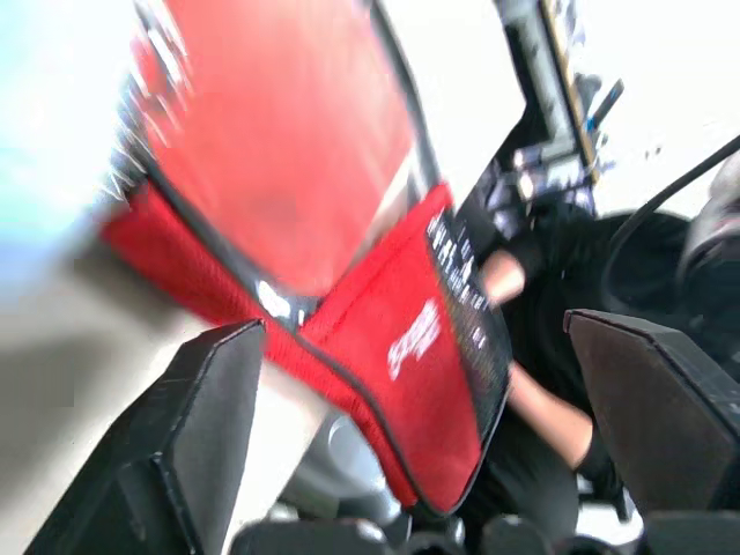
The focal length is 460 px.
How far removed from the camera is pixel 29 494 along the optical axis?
96 millimetres

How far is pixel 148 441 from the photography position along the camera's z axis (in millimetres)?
59

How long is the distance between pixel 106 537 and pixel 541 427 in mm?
956

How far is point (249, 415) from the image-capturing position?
9.3 centimetres

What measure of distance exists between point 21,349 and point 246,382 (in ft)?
0.160

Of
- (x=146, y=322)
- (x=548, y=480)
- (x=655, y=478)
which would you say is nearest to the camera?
(x=655, y=478)

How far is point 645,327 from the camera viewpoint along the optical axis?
82 mm

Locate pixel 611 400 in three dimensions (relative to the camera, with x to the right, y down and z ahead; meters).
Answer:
(0.047, 0.023, 0.089)

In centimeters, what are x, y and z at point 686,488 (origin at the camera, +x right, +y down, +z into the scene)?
(4.7, 3.1, 6.7)

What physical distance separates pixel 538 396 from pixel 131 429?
939 millimetres

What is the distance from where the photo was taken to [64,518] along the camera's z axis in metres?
0.051

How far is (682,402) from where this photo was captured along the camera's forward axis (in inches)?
2.66

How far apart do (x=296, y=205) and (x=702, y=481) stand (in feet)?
0.369

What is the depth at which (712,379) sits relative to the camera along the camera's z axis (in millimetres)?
67

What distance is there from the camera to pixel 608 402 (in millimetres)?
90

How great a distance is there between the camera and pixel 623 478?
3.36 inches

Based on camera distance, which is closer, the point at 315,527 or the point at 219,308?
the point at 315,527

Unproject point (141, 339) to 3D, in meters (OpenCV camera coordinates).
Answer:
(-0.056, 0.014, 0.112)

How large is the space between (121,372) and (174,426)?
2.32 inches

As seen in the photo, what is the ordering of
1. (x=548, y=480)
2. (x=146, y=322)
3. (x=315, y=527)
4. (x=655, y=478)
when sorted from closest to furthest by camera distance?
(x=315, y=527)
(x=655, y=478)
(x=146, y=322)
(x=548, y=480)

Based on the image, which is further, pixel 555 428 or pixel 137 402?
pixel 555 428

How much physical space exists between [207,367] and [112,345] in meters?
0.050

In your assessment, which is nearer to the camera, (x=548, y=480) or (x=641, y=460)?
(x=641, y=460)
